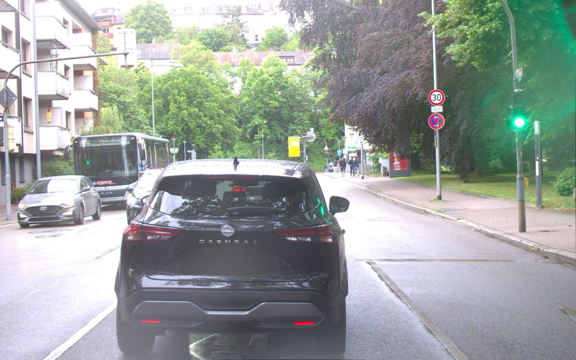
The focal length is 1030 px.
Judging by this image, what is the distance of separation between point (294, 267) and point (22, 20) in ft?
136

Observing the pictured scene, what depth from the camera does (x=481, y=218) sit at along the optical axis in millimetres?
27925

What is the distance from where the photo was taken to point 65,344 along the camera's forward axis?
8824 mm

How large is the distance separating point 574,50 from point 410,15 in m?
21.3

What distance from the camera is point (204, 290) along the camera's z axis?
745 centimetres

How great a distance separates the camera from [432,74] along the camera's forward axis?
138ft

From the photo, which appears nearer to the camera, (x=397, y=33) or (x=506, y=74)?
(x=506, y=74)

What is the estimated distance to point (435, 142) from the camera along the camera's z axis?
65.0 m

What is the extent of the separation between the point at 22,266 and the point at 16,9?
27744 millimetres

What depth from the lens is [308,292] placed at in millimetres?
7488

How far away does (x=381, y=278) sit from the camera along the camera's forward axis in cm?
1437

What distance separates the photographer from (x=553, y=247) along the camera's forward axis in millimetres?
18904

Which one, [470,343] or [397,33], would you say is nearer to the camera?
[470,343]

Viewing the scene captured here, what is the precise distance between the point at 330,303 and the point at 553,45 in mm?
28789

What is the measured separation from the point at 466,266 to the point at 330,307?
904 cm

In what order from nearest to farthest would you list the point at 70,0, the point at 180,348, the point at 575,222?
the point at 180,348
the point at 575,222
the point at 70,0

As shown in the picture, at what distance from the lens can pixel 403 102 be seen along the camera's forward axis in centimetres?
5028

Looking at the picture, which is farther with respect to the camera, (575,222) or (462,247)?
(575,222)

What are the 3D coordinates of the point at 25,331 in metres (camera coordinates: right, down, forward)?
(-2.48, 1.47, 9.78)

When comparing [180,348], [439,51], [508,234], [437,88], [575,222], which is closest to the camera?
[180,348]

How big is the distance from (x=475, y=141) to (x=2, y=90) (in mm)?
24885

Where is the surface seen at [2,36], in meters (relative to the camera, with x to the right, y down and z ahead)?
(-11.77, -5.76, 42.59)

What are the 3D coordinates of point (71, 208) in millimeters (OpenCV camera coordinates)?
(-6097, 898, 29158)
